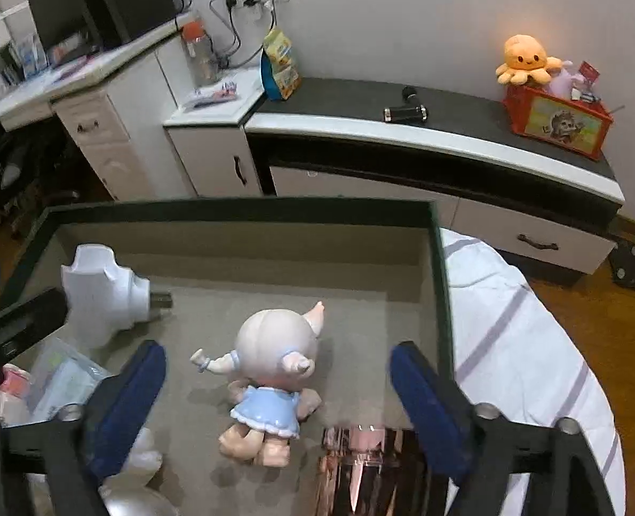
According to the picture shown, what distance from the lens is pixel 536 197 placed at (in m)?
0.768

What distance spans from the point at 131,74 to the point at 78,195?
100.3 cm

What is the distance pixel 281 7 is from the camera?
864 millimetres

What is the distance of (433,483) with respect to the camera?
0.092m

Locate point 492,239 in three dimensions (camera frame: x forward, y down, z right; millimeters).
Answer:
(918, -55, 545)

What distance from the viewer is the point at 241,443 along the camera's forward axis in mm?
122

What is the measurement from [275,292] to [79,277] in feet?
0.388

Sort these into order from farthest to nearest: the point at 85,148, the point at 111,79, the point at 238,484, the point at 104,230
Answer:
the point at 85,148, the point at 111,79, the point at 104,230, the point at 238,484

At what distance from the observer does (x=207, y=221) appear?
0.187m

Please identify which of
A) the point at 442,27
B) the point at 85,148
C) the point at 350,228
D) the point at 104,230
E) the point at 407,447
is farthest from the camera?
the point at 85,148

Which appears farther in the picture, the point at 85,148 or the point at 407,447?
the point at 85,148

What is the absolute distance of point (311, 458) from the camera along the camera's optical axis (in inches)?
5.48

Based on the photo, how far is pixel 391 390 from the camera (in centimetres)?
15.7

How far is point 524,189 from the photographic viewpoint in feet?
2.544

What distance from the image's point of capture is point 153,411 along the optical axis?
0.155 meters

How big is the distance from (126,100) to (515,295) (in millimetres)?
1025

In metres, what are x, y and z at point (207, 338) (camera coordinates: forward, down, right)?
(0.182, 0.048, -0.064)

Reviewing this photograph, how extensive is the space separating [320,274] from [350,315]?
1.21 inches

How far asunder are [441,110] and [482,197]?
0.288 metres

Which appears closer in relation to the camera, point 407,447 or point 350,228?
point 407,447

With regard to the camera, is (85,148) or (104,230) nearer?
(104,230)

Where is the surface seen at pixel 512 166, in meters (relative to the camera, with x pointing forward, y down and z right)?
(0.719, -0.230, 0.508)

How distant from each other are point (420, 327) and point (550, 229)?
904 mm
